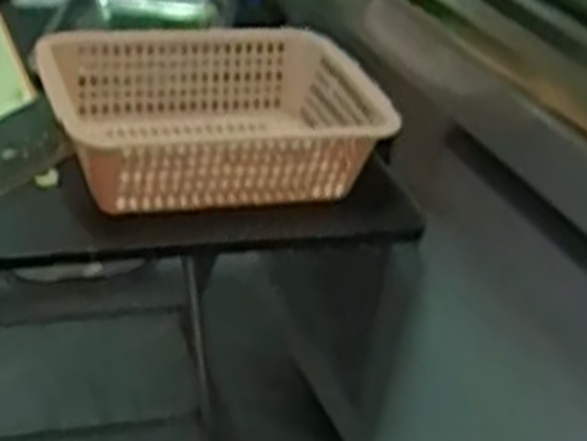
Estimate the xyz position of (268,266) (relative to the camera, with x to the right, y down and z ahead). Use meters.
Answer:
(-0.032, 0.060, 1.374)

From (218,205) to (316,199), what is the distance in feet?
0.299

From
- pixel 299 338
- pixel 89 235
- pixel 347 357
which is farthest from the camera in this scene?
pixel 299 338

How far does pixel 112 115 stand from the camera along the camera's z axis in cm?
105.0

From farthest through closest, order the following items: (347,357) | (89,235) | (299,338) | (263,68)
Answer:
(299,338)
(347,357)
(263,68)
(89,235)

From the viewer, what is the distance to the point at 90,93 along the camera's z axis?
1021mm

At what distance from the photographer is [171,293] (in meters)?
1.389

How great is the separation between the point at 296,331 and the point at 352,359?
166mm

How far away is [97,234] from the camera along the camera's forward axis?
2.947ft

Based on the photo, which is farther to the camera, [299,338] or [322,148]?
[299,338]

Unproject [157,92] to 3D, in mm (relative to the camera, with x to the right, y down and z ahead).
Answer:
(-137, -129, 1048)

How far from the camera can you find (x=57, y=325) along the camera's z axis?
4.477 ft

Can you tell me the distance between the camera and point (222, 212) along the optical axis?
0.948 meters

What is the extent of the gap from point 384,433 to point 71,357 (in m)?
0.456

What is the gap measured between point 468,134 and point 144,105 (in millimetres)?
324

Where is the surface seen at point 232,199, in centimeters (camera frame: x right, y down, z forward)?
(-5.5, -1.9, 94.7)

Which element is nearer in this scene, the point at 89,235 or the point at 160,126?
the point at 89,235

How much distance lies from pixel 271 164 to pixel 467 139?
7.65 inches

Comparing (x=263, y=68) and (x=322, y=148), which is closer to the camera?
(x=322, y=148)

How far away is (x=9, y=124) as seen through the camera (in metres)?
0.970

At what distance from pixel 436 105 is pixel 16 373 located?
731 mm

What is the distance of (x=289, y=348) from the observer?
1440 millimetres

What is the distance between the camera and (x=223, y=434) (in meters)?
1.474
